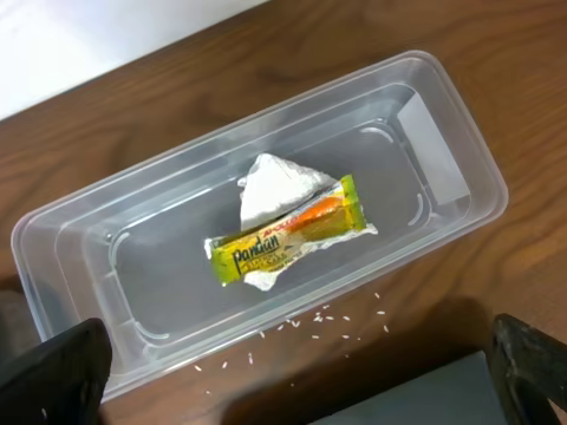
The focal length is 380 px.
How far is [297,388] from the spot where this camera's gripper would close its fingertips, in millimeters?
272

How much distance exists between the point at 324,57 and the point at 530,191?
23.9 centimetres

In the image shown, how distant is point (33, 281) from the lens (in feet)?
0.84

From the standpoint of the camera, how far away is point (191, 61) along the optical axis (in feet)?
1.24

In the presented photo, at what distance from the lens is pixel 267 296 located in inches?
13.63

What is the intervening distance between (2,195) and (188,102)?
0.644ft

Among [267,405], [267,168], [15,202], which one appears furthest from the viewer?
[15,202]

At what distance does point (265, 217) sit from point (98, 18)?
212 millimetres

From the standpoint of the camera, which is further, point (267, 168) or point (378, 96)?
point (378, 96)

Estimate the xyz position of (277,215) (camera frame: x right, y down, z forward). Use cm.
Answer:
(-0.5, 0.2, 31.7)

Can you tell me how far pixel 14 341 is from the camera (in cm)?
34.6

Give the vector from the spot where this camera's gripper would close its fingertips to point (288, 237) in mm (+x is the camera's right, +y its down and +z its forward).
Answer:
(3, -14, 217)

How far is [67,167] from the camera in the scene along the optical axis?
0.37m

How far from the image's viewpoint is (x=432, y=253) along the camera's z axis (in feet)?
1.16

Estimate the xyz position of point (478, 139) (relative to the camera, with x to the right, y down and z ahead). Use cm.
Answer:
(16.2, -6.0, 31.2)

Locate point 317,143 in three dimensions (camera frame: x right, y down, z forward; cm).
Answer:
(3.3, -6.6, 36.6)

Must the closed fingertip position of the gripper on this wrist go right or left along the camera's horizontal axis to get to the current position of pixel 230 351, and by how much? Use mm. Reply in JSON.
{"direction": "left", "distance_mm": 48}

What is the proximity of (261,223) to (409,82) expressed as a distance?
17.0cm

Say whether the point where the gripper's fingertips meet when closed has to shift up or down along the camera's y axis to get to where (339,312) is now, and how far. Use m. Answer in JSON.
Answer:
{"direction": "down", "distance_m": 0.056}

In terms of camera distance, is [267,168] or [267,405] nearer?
[267,168]

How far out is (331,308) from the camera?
347 millimetres

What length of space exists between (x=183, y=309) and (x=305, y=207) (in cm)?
14.5

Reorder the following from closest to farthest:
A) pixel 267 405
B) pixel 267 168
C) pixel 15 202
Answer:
pixel 267 168 → pixel 267 405 → pixel 15 202

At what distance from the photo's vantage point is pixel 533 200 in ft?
1.18

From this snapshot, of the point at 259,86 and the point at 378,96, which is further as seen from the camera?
the point at 259,86

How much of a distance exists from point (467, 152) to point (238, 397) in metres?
0.29

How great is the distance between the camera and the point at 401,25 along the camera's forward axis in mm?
383
